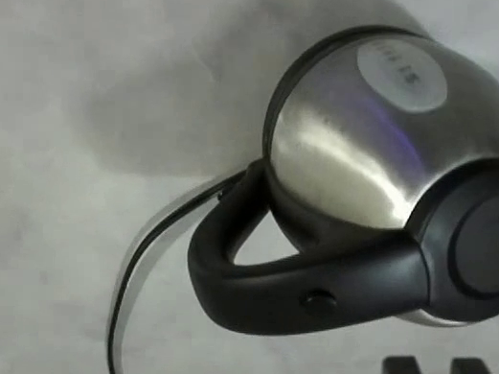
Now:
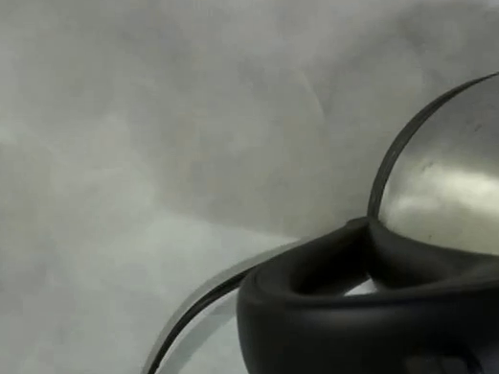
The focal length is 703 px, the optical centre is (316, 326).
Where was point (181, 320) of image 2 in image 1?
[136, 252]
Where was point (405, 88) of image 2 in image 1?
[275, 50]
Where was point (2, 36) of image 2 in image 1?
out of view
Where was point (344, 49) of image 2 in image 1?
[222, 27]
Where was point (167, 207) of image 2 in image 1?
[107, 169]
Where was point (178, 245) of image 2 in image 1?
[122, 196]
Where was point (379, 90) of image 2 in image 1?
[255, 55]
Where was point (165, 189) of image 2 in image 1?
[103, 156]
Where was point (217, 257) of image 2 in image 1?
[154, 200]
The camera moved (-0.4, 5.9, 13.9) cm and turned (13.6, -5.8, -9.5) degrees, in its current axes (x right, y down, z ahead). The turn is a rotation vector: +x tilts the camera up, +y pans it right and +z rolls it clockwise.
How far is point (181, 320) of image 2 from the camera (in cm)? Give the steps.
In image 1: (136, 252)
Lens distortion: small
Without the rotation = (136, 252) rotated by (-13.6, 5.8, 9.5) degrees = (211, 396)
Shift in y = 396 - 320 = 76 px
Pixels from centre = 396 - 326 = 70 px
Depth = (focal length × move down - pixels from centre × move ahead) / shift = (703 × 5.9 - 70 × 13.9) / 76 = (4147.7 - 973) / 76 = 3174.7 / 76 = 41.8 cm
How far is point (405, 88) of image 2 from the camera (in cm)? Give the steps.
In image 1: (275, 50)
Lens distortion: small
Without the rotation = (275, 50) rotated by (-13.6, 5.8, 9.5) degrees = (377, 231)
Shift in y = 231 - 88 = 143 px
Pixels from centre = 231 - 326 = -95 px
Depth = (focal length × move down - pixels from centre × move ahead) / shift = (703 × 5.9 - (-95) × 13.9) / 143 = (4147.7 - (-1320.5)) / 143 = 5468.2 / 143 = 38.2 cm
